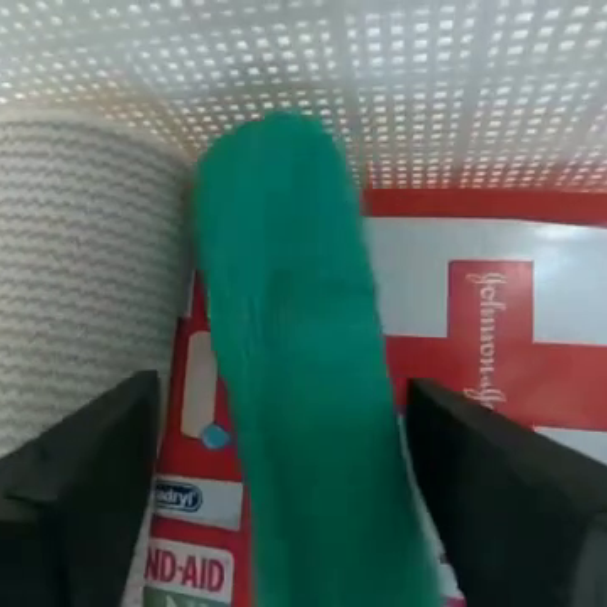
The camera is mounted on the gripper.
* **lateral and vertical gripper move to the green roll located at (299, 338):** 0.0 cm to the right / 1.7 cm up
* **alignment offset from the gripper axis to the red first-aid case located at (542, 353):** 5.5 cm to the right / 0.6 cm up
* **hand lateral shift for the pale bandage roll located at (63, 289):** 4.8 cm to the left
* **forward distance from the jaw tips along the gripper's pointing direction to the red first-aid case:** 1.2 cm
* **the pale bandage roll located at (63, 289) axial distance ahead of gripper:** 1.5 cm
